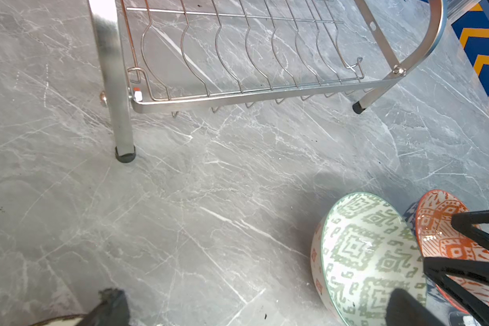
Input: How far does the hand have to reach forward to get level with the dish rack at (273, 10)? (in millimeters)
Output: 383 mm
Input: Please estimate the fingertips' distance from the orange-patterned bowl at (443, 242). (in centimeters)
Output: 26.5 cm
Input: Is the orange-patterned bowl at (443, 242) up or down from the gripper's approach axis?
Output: Down
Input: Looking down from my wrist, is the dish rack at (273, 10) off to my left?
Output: No
